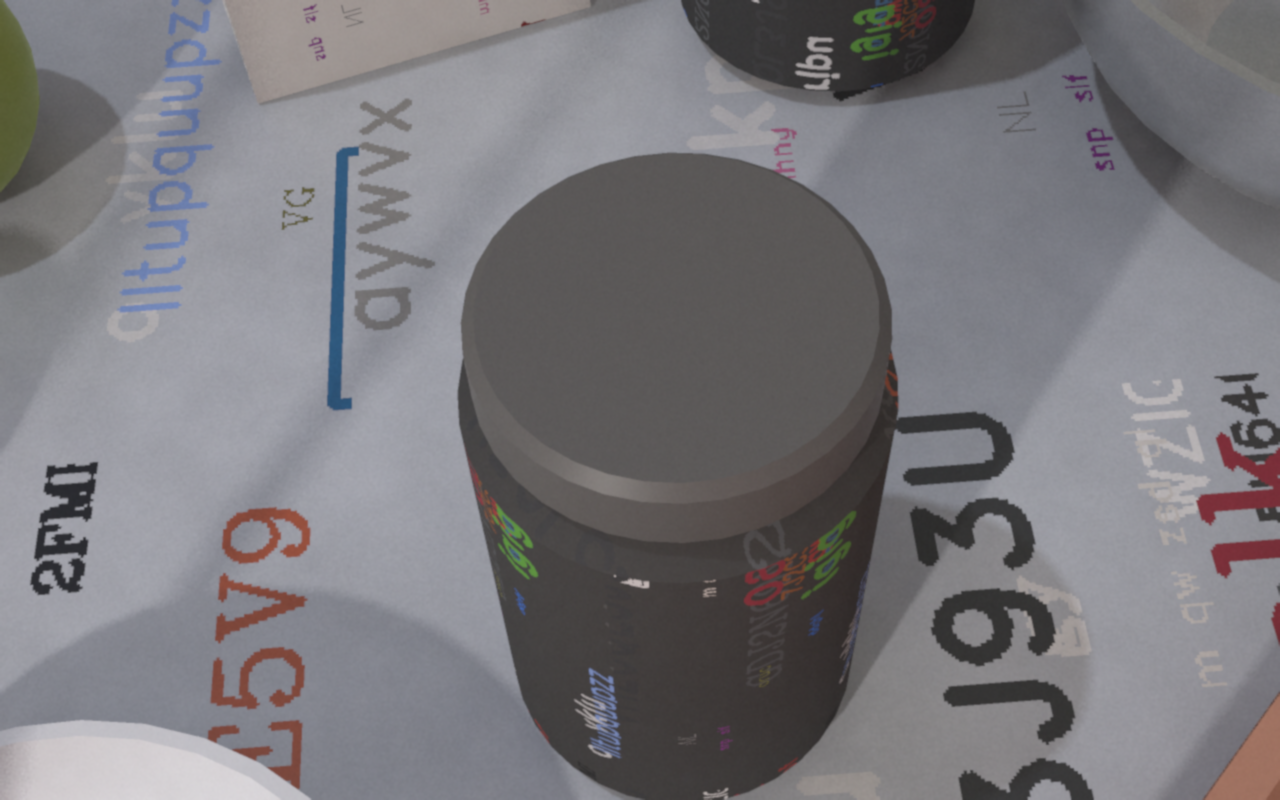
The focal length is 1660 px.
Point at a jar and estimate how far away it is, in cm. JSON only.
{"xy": [679, 464], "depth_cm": 22.1}
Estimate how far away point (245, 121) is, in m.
0.416
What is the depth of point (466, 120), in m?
0.414
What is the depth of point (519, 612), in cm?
27.2
